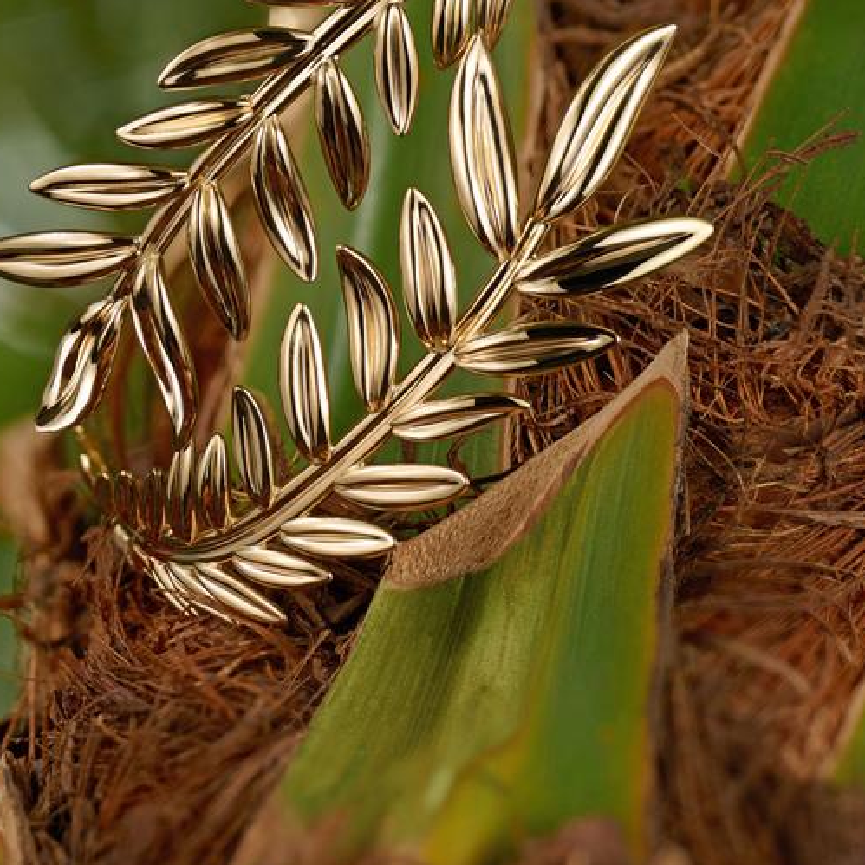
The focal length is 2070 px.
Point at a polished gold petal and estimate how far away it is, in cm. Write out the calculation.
Position in the image: (484, 153)
Edge pixels: (475, 37), (500, 257)
Apparent size = √((500 - 475)² + (257 - 37)²) = 221 px
Physical size ≈ 1.9 cm
Distance from the camera = focal length · physical size / apparent size = 2070 · 1.9 / 221 = 17.8 cm
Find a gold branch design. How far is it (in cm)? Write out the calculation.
Position in the image: (279, 494)
Edge pixels: (170, 598), (669, 26)
Apparent size = √((669 - 170)² + (598 - 26)²) = 759 px
Physical size ≈ 6.7 cm
Distance from the camera = focal length · physical size / apparent size = 2070 · 6.7 / 759 = 18.3 cm
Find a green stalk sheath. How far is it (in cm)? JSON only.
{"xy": [508, 659], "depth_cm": 17.1}
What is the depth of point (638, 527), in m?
0.172
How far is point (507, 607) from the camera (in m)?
0.175
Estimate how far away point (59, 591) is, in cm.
20.8
